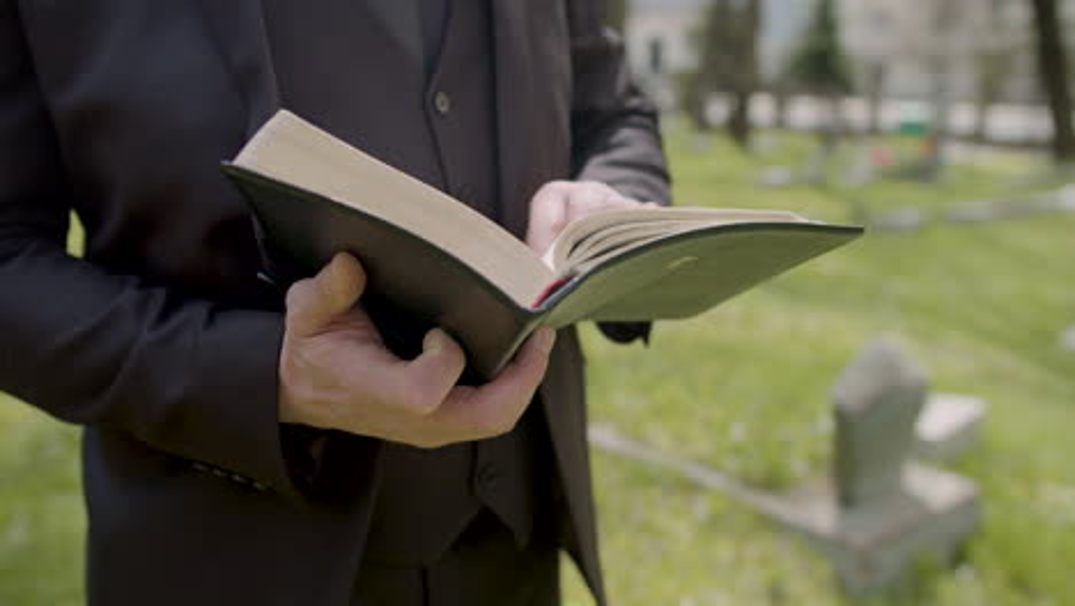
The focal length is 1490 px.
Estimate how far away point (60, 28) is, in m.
0.683
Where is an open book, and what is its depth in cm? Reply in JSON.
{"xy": [490, 258], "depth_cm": 61.9}
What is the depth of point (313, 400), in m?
0.676
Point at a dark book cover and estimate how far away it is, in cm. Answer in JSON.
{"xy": [485, 308], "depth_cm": 60.8}
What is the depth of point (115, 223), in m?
0.709
